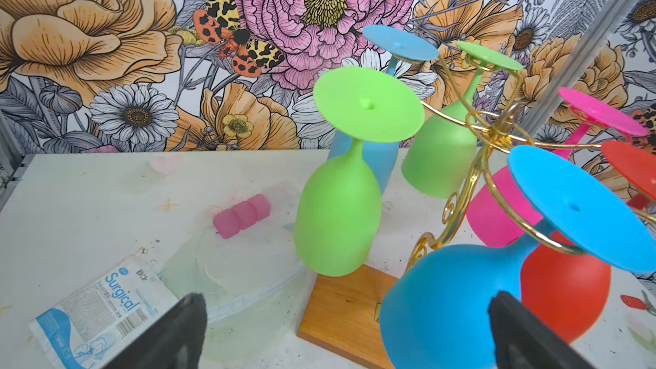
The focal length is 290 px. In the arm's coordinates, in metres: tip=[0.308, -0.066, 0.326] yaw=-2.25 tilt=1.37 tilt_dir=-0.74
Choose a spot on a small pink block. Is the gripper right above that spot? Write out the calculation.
Small pink block: at (227, 223)
Where the gripper would land: below the picture
Gap right in the picture ≈ -0.113 m
Gap up in the picture ≈ 0.248 m
Picture right, in the arm's axes = (cos(yaw), sin(yaw)) = (cos(-2.25), sin(-2.25)) = (-0.628, -0.778)
Picture up, in the arm's axes = (-sin(yaw), cos(yaw)) = (0.778, -0.628)
Move = gap right × picture right + gap up × picture up = -0.113 × (-0.628, -0.778) + 0.248 × (0.778, -0.628) = (0.264, -0.068) m
Target = tip + move = (0.308, -0.066) + (0.264, -0.068) = (0.572, -0.134) m
Distance to move = √(0.264² + (-0.068)²) = 0.273 m
Lined up (within 0.02 m)? 0.273 ≥ 0.02, so no
